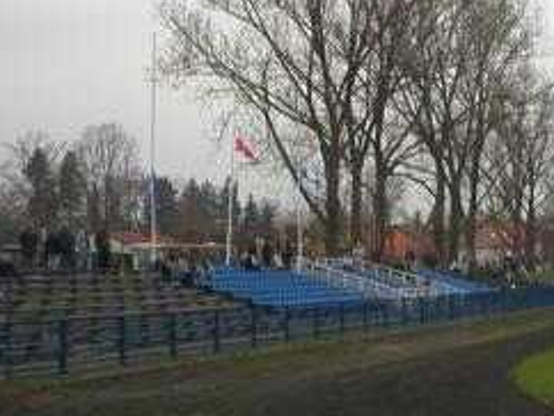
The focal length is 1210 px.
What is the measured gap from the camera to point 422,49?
50957 mm

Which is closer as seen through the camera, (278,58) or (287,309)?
(287,309)

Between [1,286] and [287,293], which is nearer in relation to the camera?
[1,286]

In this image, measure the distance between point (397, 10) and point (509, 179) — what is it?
3113 centimetres

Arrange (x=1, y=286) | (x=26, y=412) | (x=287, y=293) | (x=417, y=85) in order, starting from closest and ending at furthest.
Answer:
(x=26, y=412), (x=1, y=286), (x=287, y=293), (x=417, y=85)

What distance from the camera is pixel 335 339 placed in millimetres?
37596

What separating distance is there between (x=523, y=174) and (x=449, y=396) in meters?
58.7

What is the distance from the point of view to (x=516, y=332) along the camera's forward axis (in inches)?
1712

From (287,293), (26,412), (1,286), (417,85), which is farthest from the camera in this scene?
(417,85)

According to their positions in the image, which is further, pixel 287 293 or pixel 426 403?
pixel 287 293

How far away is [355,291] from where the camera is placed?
50248 millimetres

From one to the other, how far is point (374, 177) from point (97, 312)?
2954cm

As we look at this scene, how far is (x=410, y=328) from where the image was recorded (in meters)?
43.5

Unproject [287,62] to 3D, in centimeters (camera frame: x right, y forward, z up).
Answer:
(46, 5052, 601)

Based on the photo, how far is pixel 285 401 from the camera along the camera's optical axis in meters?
21.1

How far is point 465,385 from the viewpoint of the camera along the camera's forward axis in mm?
23787

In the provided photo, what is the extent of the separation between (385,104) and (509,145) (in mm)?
20871

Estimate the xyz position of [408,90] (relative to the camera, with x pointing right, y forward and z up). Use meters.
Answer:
(5.93, 54.47, 5.32)

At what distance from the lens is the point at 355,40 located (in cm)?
4976

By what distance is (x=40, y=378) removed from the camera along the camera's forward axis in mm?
24300

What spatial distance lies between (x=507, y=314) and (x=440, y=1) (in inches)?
613

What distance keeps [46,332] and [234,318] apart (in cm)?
887

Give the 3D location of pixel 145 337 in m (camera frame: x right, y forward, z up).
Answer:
(-3.04, 28.71, -3.02)
